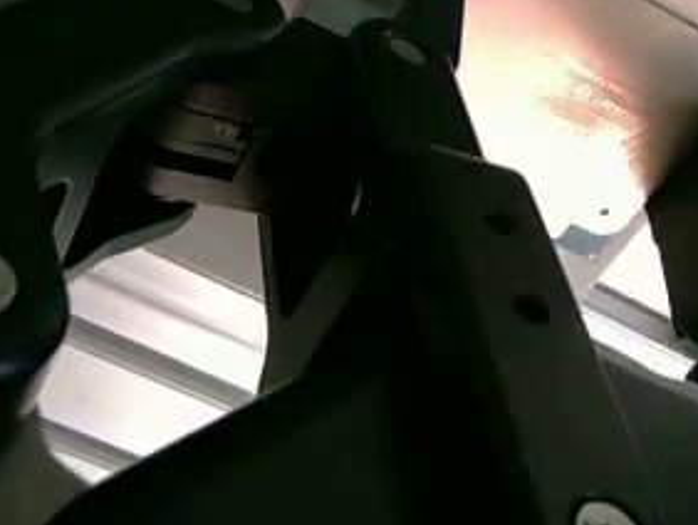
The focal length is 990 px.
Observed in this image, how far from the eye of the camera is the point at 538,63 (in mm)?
136

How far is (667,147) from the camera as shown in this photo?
0.143 metres

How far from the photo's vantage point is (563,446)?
68mm

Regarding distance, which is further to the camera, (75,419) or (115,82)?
(75,419)

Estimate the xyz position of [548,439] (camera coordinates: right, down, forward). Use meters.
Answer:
(0.014, 0.012, 0.068)

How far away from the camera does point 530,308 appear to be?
0.263 feet

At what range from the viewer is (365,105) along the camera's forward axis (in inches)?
3.92

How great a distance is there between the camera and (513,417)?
6.8 centimetres

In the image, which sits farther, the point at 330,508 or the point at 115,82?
the point at 115,82

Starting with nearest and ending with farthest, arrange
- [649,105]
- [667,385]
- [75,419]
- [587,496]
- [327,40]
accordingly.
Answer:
[587,496], [667,385], [327,40], [649,105], [75,419]

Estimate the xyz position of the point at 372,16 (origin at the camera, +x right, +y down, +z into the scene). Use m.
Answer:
(0.003, -0.030, 0.119)

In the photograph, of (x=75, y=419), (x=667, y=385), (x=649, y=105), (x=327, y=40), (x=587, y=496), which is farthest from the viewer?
(x=75, y=419)

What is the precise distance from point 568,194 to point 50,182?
0.277ft

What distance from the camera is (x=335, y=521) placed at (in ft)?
0.224

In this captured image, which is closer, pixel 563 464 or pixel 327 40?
pixel 563 464

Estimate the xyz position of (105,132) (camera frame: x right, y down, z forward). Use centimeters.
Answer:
(-2.3, -1.2, 9.6)

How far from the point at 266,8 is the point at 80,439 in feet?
0.680

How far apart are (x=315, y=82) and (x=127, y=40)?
0.022 meters

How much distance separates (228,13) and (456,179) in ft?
0.110

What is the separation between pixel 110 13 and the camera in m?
0.097

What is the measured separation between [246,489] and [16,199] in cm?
2.8

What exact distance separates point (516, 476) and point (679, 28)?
0.286 ft

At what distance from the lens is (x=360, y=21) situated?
11.6 centimetres
